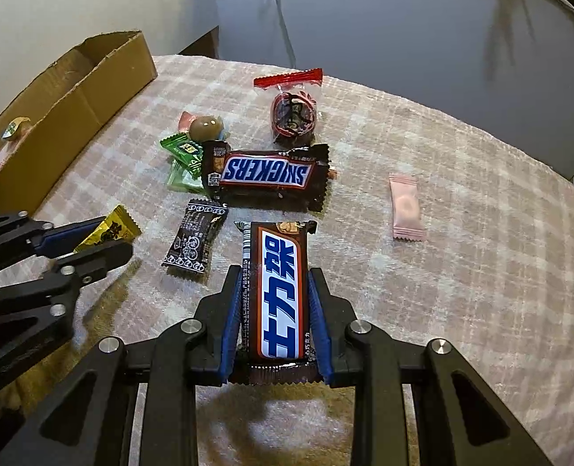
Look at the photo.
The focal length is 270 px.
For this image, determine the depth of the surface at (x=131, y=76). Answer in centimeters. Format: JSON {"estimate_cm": 22.8}
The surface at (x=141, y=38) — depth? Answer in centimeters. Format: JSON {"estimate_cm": 21.1}
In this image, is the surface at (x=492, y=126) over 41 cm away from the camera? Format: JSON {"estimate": true}
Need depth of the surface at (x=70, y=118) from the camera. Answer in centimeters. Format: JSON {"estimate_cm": 18.0}
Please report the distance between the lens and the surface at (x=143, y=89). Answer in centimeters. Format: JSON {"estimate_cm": 25.4}
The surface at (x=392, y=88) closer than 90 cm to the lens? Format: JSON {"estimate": true}
